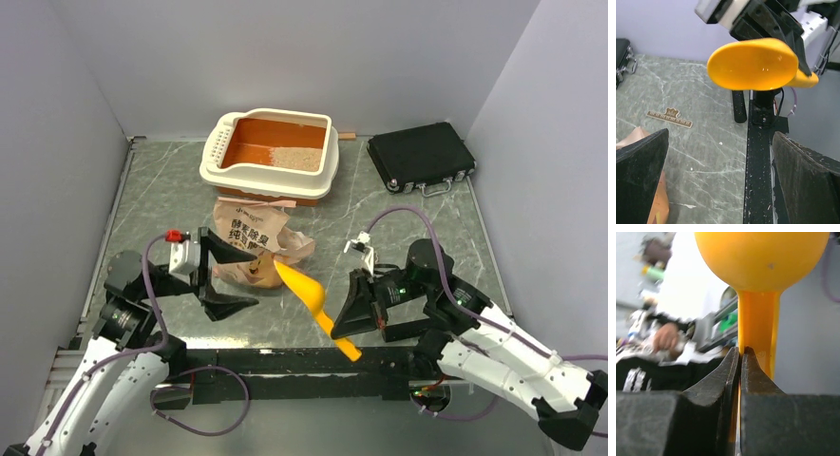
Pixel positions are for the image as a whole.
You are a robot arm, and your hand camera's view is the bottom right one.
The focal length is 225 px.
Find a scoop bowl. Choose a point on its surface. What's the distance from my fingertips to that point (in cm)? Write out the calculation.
Where the fingertips would meet: at (743, 350), depth ~ 14.9 cm
Scoop bowl: at (762, 233), depth ~ 8.2 cm
Forward = object depth - fingertip depth = 8.2 - 14.9 = -6.7 cm
Right of the fingertips ~ 0.9 cm
Down from the fingertips ~ -5.1 cm
Straight-line distance = sqrt(forward**2 + right**2 + down**2) = sqrt((-6.7)**2 + 0.9**2 + (-5.1)**2) = 8.5 cm
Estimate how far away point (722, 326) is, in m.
0.944
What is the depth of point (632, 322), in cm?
79.3
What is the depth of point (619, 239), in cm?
241.8
